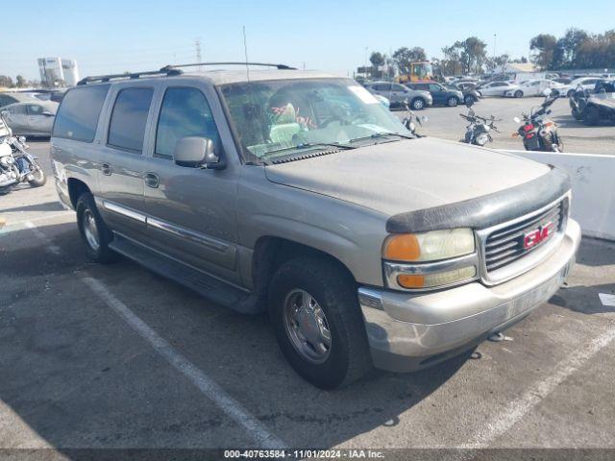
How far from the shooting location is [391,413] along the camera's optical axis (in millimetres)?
3105

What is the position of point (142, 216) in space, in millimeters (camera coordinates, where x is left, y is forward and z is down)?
(1498, 4707, -127)

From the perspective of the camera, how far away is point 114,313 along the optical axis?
468 centimetres

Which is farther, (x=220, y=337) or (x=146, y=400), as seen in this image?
(x=220, y=337)

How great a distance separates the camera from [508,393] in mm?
3238

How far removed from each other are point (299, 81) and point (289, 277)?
1.83 m

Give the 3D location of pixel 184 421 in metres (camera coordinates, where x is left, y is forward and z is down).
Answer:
(0.74, 3.11, 1.15)

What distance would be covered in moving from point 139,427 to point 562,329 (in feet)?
10.2

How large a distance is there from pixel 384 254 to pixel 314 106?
1.84m

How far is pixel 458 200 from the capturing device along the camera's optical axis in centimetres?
279

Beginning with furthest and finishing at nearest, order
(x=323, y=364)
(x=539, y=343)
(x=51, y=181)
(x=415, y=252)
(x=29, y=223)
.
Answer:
(x=51, y=181) → (x=29, y=223) → (x=539, y=343) → (x=323, y=364) → (x=415, y=252)

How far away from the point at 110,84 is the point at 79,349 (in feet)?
8.84

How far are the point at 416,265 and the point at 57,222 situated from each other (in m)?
7.00

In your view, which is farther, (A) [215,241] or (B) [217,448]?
(A) [215,241]

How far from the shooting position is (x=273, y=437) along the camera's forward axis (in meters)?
2.94

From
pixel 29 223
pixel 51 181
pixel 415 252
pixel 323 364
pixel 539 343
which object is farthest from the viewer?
pixel 51 181

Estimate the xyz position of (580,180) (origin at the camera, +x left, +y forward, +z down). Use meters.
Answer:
(-3.27, 6.20, -0.60)

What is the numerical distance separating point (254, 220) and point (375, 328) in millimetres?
1133

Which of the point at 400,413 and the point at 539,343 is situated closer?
the point at 400,413

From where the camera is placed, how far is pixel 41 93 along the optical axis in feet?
100

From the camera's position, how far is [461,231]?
8.91ft

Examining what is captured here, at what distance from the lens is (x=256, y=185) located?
3393 mm

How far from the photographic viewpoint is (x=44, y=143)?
20188 mm
